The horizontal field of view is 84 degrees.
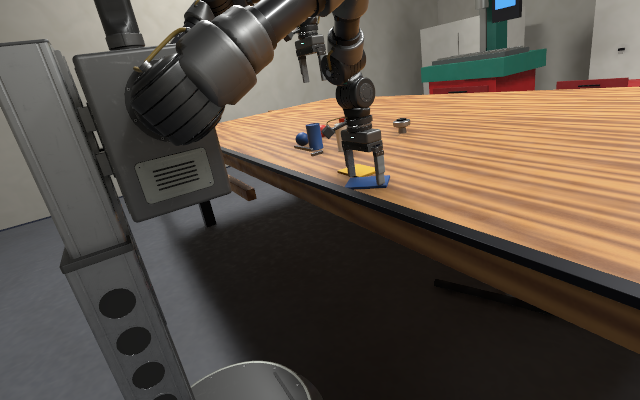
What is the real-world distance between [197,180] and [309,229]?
7.083 feet

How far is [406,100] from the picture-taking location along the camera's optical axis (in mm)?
2451

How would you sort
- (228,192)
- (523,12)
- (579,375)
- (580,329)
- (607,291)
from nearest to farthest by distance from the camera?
1. (607,291)
2. (228,192)
3. (579,375)
4. (580,329)
5. (523,12)

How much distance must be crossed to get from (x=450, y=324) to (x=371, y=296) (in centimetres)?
42.1

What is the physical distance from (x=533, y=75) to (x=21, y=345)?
197.83 inches

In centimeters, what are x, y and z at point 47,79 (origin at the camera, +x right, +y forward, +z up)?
(-43.3, 56.3, 19.2)

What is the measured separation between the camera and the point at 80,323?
2.066 m

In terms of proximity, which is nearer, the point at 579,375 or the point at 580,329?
the point at 579,375

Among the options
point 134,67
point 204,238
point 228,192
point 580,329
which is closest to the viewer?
point 134,67

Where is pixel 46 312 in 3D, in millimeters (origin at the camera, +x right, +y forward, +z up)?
(-1734, 2245, -713)

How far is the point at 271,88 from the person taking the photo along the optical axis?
5.492 m

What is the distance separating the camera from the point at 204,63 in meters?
0.467

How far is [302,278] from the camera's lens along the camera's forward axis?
2.129 m

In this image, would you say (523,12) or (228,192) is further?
(523,12)

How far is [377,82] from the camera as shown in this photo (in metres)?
6.497

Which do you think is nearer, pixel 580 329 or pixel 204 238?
pixel 580 329

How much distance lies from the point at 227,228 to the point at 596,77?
4919 mm

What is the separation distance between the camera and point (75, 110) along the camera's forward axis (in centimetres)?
59.4

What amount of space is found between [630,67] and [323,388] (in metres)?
5.188

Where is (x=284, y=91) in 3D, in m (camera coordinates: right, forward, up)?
(-0.563, 5.611, 1.720)

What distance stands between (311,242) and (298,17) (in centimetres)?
209.1

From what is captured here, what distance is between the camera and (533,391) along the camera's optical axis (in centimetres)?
122.2

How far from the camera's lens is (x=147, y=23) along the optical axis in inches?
176.23
